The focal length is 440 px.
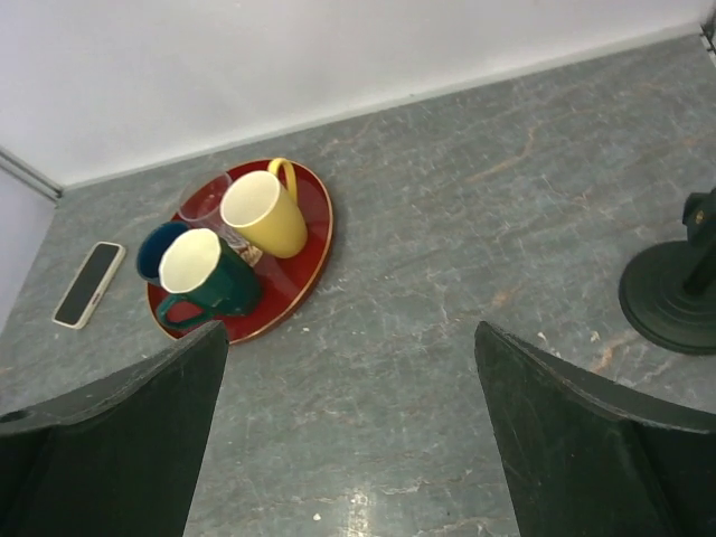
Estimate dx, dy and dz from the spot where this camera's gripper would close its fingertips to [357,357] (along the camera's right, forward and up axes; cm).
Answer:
(0.3, 34.6, -7.8)

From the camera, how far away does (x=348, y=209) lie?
1.966ft

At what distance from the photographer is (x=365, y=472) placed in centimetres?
43.4

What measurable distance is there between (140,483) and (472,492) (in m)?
0.37

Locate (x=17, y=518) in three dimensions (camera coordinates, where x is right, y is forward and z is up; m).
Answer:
(-0.048, 0.061, -0.035)

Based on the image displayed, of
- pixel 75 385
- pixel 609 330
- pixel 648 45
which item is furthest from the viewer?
pixel 75 385

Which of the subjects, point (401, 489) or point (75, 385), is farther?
point (75, 385)

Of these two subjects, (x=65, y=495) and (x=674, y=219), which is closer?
(x=65, y=495)

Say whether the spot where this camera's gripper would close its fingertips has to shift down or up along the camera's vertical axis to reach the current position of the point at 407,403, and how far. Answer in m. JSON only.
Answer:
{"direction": "down", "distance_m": 0.117}

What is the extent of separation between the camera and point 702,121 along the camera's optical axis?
1.569ft

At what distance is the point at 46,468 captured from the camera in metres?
0.06

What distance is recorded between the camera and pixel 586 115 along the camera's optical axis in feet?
1.75

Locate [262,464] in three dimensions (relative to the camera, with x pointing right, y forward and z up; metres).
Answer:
(-0.102, 0.476, -0.214)

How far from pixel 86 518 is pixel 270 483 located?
0.43 metres

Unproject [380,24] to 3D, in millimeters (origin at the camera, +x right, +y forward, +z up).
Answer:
(34, 587, 332)

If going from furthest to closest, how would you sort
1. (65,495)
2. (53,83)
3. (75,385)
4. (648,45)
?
(53,83) → (75,385) → (648,45) → (65,495)

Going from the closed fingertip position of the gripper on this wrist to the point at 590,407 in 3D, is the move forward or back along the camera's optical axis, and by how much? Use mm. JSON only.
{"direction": "back", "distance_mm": 72}

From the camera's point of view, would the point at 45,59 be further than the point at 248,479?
Yes

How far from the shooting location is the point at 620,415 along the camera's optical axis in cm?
7.1

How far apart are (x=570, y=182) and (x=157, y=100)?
0.64 meters

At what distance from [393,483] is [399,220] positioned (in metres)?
0.30

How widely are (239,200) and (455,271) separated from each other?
10.64 inches

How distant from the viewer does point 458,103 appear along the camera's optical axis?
0.62 meters

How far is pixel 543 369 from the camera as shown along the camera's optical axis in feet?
0.32

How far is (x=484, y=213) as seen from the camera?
0.52 meters

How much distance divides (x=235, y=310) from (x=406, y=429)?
251mm

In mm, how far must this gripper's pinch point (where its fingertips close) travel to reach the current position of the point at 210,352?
46
